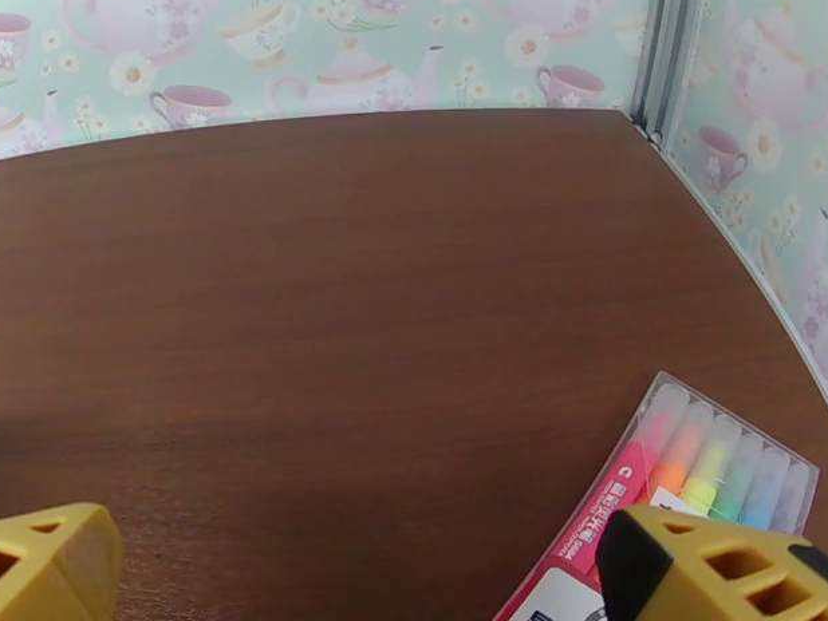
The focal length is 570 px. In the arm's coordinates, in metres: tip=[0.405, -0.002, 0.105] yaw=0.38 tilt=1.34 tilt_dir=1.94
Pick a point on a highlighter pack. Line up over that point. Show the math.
Highlighter pack: at (675, 483)
Where the gripper would land: below the image
Gap right in the image ~ 0.108 m
Gap up in the image ~ 0.040 m
Image right, in the arm's axes = (cos(yaw), sin(yaw)) = (cos(0.38), sin(0.38)) = (0.929, 0.371)
Image up, in the arm's axes = (-sin(yaw), cos(yaw)) = (-0.371, 0.929)
Move = gap right * image right + gap up * image up = 0.108 * (0.929, 0.371) + 0.040 * (-0.371, 0.929) = (0.085, 0.077) m
Target = tip + move = (0.405, -0.002) + (0.085, 0.077) = (0.490, 0.075) m
Distance to move = sqrt(0.085**2 + 0.077**2) = 0.115 m
Already lined up (within 0.02 m)? 0.115 >= 0.02, so no
